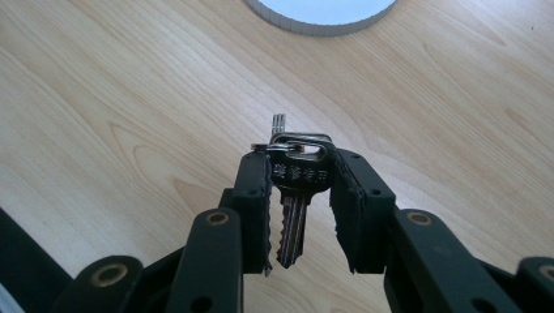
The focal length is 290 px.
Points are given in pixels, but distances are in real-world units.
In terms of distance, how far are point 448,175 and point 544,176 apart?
0.081 m

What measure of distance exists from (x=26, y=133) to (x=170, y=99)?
117mm

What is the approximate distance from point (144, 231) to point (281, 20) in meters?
0.206

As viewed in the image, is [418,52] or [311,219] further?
[418,52]

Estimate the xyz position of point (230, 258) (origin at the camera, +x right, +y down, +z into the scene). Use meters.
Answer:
(-0.009, 0.021, 0.058)

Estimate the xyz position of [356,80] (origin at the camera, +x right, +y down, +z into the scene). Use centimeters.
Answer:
(6.9, -6.6, 24.5)

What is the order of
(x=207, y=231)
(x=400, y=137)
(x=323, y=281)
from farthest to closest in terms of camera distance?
(x=400, y=137)
(x=323, y=281)
(x=207, y=231)

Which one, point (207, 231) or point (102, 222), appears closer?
point (207, 231)

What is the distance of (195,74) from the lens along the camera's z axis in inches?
9.48

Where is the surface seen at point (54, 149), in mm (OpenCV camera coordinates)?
(-178, -5, 225)

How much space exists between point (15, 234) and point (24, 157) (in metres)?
0.059

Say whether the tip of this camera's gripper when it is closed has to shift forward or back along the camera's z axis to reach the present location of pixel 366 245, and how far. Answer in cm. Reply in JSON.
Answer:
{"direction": "back", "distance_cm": 3.4}

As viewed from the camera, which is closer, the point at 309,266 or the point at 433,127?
the point at 309,266

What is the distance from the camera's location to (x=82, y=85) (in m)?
0.236

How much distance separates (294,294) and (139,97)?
200mm

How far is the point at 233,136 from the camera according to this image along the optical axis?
232mm

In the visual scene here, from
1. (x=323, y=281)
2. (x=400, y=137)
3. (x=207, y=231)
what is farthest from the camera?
(x=400, y=137)

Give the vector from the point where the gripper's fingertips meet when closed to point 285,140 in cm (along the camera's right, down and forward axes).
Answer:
(-0.5, -1.3, 0.1)

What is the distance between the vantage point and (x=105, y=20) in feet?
0.814

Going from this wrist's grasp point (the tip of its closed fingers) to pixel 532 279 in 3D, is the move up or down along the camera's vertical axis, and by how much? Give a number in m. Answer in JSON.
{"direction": "down", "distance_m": 0.017}

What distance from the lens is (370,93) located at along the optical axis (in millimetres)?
243

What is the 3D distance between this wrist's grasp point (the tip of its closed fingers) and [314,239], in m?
0.122

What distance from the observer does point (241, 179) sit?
85 millimetres

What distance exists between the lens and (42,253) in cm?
21.1

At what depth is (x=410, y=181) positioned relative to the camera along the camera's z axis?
229 millimetres

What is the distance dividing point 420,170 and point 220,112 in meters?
0.171

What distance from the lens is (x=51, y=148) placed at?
0.740 ft
